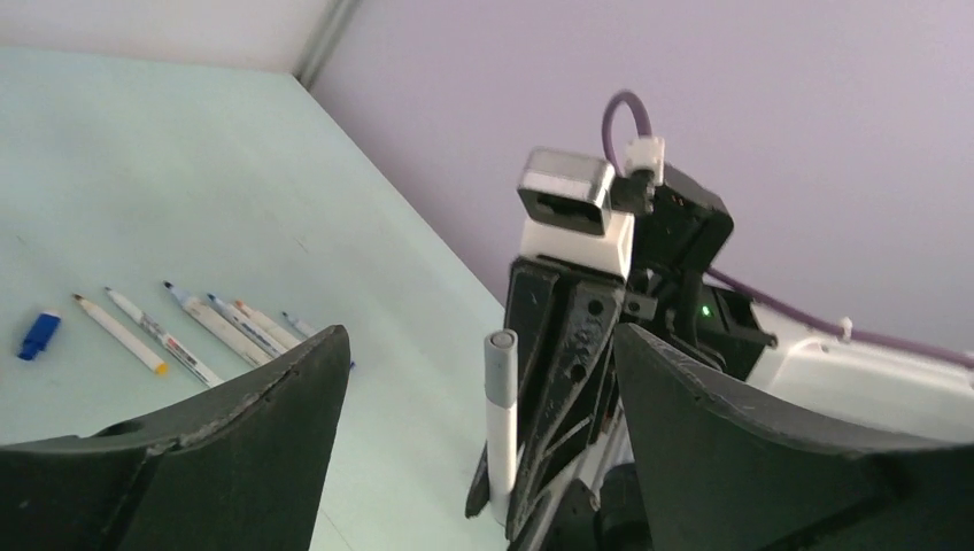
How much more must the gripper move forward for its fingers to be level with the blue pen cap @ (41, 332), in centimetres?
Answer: 10.5 centimetres
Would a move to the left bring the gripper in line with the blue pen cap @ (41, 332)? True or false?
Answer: true
